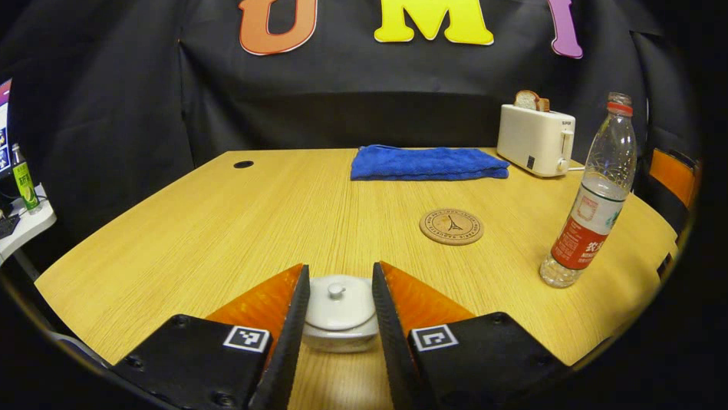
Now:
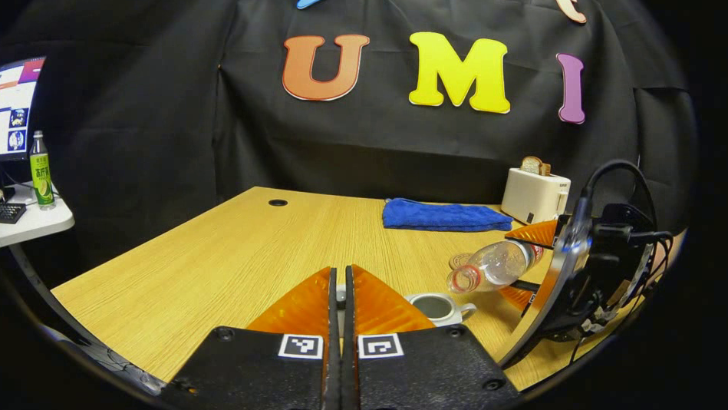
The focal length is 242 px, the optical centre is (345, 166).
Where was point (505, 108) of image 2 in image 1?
[488, 39]
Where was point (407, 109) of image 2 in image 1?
[374, 48]
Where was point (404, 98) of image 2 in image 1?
[369, 37]
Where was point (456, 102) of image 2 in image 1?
[429, 35]
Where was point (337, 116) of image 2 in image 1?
[299, 65]
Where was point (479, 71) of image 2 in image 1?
[451, 3]
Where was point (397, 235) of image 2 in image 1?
[363, 188]
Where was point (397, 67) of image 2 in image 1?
[358, 7]
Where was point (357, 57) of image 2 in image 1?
[313, 5]
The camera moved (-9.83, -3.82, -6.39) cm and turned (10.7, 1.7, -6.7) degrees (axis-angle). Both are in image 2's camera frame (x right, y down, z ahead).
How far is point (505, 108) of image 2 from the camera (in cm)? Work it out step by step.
Same point in image 1: (488, 39)
Lens distortion: too large to triangulate
Estimated depth ≈ 63.5 cm
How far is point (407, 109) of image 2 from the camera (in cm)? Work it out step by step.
Same point in image 1: (374, 48)
Lens distortion: too large to triangulate
Estimated depth ≈ 71.7 cm
